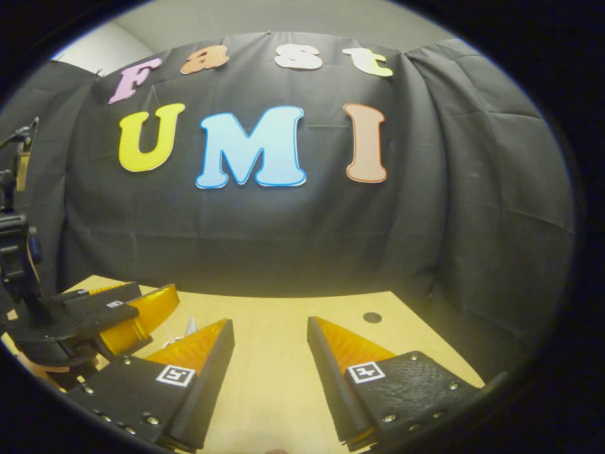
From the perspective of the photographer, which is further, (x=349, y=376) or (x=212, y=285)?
(x=212, y=285)

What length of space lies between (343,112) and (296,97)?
0.172 metres

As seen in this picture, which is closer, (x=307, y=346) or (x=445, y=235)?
(x=307, y=346)

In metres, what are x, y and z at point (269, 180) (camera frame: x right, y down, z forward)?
(-0.099, -0.163, 0.608)

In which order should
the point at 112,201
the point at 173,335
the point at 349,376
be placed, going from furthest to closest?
the point at 112,201, the point at 173,335, the point at 349,376

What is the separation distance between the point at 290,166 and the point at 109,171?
29.71 inches

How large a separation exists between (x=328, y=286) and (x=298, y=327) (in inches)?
10.03

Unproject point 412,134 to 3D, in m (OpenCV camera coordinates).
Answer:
(0.416, -0.375, 0.600)

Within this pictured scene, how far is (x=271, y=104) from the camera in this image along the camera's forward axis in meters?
0.580

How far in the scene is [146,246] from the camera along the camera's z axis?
1.973ft

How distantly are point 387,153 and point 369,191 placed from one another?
16.8 centimetres

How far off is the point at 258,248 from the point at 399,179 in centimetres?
54.0

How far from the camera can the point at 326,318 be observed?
484 mm

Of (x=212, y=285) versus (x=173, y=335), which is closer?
(x=173, y=335)

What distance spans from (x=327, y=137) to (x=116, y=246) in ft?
3.080

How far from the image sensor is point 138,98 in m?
0.515

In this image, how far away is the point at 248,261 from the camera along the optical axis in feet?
2.095

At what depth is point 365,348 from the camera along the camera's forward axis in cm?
9.2

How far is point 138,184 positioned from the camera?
571 millimetres

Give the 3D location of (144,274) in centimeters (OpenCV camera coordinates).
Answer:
(-61.3, 21.3, 61.1)

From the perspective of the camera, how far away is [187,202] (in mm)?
601

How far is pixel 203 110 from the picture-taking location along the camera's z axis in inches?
22.39

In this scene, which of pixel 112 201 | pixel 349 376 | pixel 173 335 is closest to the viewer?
pixel 349 376
